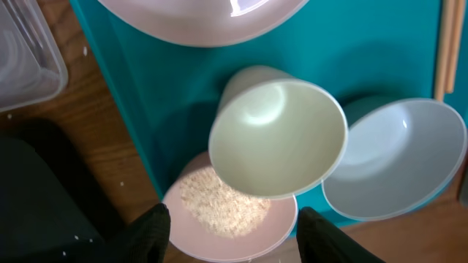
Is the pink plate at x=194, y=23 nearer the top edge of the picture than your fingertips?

Yes.

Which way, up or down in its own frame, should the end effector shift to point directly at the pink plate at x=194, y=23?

Up.

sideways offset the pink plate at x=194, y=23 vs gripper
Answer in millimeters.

Left by 29 millimeters.

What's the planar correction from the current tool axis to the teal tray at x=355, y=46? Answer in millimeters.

Right by 100 millimeters, then up by 50 millimeters.

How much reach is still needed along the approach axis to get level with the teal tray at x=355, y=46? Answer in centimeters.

13.5 centimeters.

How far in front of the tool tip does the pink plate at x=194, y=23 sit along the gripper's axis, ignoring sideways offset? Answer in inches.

4.7 inches.

